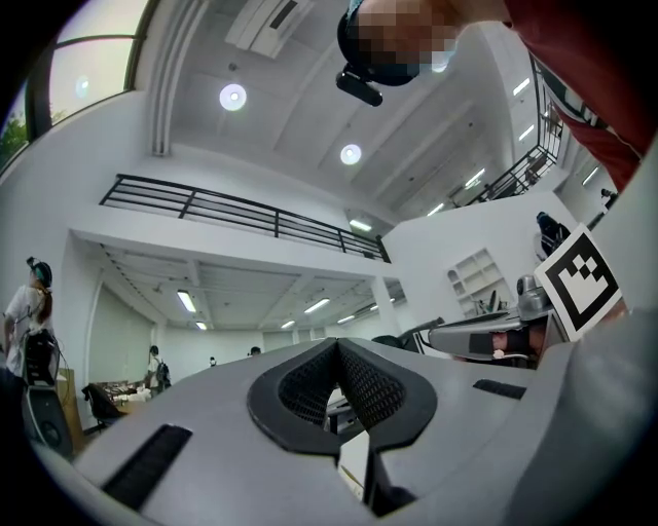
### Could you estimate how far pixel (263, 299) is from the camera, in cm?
Estimated at 363.2 cm.

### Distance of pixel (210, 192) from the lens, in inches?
Close to 81.2 in.

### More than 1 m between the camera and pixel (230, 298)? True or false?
true

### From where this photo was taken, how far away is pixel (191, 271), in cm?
It's roughly 187.4 cm from the lens.

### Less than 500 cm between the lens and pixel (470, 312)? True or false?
true

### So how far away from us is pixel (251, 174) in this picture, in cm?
It's roughly 304.4 cm from the lens.

